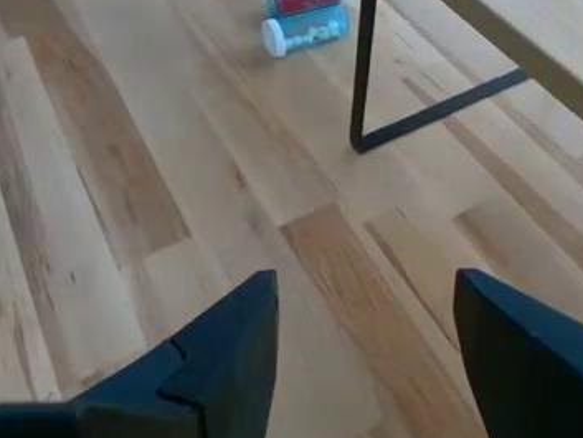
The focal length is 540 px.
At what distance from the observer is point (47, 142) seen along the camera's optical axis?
0.35 metres

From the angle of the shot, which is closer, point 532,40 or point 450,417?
point 532,40

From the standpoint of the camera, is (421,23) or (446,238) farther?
(421,23)

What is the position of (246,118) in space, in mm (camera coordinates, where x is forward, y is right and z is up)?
(360, -29, 68)

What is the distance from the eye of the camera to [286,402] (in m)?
0.26

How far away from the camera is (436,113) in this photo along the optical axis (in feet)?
1.18

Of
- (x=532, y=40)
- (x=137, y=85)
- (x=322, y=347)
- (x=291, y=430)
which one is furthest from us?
(x=137, y=85)

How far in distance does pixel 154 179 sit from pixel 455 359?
202mm

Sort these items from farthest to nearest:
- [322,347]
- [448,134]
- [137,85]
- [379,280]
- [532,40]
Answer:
[137,85], [448,134], [379,280], [322,347], [532,40]

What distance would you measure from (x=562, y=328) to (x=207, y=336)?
0.05m

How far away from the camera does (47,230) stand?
12.32 inches

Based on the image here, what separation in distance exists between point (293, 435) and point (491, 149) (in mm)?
217

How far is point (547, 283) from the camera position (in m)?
0.29

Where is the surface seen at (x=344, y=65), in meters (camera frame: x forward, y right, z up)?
(0.390, 0.039, 0.113)

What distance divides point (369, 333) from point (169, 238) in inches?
4.85

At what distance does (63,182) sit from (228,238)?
0.11 meters

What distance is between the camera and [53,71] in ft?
1.28

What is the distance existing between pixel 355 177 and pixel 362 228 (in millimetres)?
38

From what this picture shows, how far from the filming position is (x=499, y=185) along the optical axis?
0.33 m

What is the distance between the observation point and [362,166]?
0.34 metres

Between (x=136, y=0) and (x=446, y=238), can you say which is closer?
(x=446, y=238)

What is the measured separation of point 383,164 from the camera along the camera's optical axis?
337 millimetres

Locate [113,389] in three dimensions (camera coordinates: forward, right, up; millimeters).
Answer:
(63, -20, -19)
